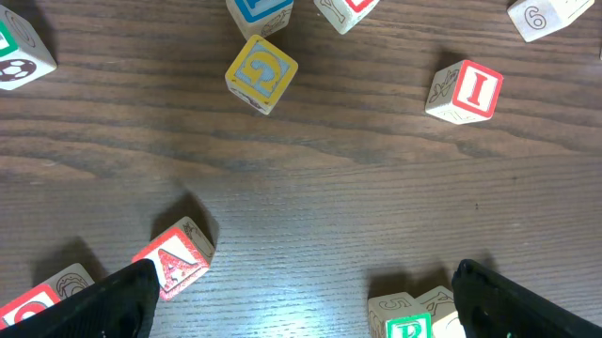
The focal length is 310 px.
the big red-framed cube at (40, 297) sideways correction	left: 0.130 metres
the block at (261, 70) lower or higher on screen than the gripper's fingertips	higher
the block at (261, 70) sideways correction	left: 0.022 metres
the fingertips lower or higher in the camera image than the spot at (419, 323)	higher
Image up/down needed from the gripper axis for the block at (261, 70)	up
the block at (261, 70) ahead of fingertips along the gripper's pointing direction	0.102 metres
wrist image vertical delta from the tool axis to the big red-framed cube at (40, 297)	down: 0.052 metres
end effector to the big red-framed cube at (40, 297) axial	0.036 metres
